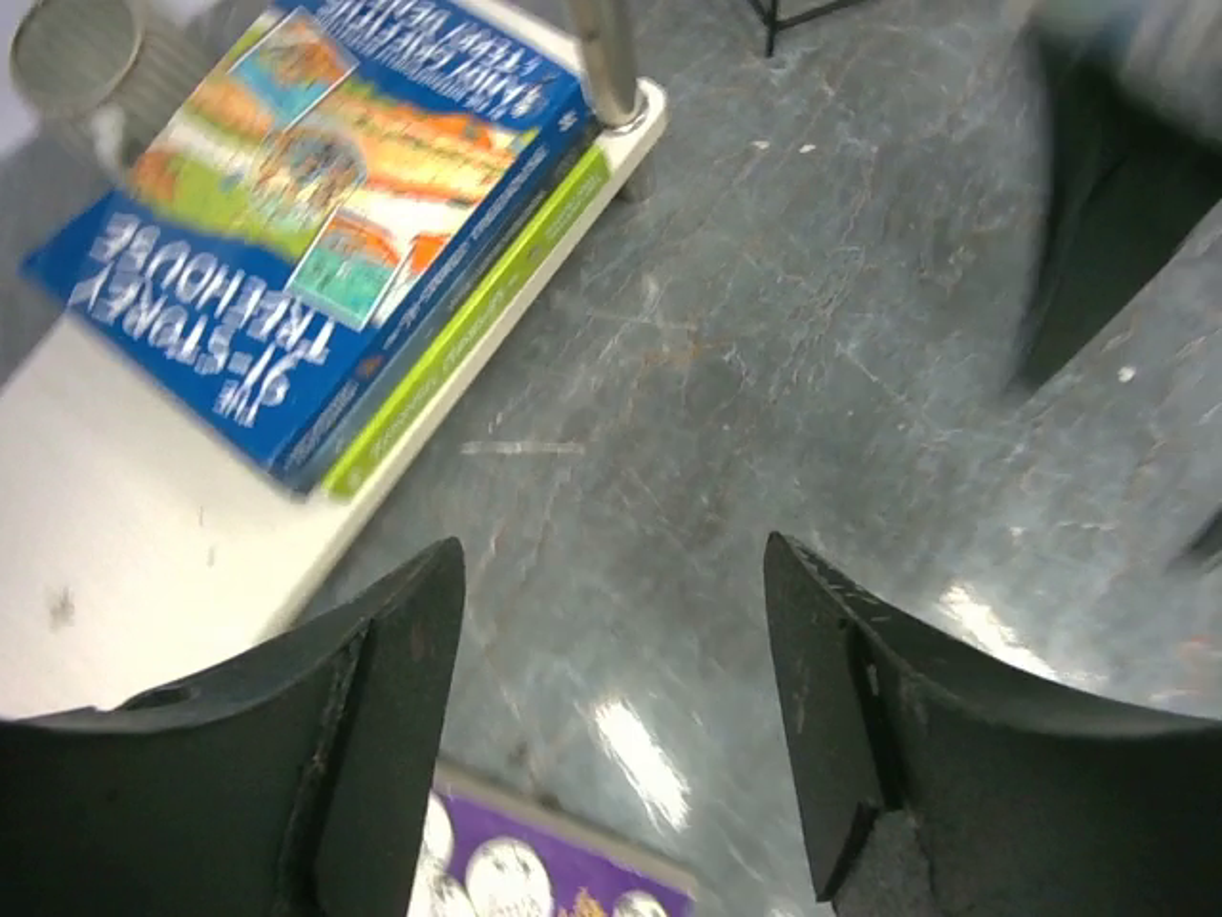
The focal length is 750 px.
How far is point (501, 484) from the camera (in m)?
0.400
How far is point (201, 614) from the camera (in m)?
0.337
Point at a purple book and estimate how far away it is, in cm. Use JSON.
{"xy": [499, 854], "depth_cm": 33.6}
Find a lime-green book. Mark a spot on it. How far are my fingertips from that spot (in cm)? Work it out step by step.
Where the fingertips would meet: pixel (613, 555), depth ≈ 14.9 cm
Lime-green book: pixel (575, 191), depth ≈ 33.8 cm
Ahead = object depth - fingertip depth = 33.8 - 14.9 = 18.9 cm
Right of the fingertips ≈ -1.9 cm
Down from the fingertips ≈ -14.1 cm
Total distance = sqrt(ahead^2 + right^2 + down^2) = sqrt(18.9^2 + (-1.9)^2 + (-14.1)^2) = 23.7 cm
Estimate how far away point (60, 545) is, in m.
0.355
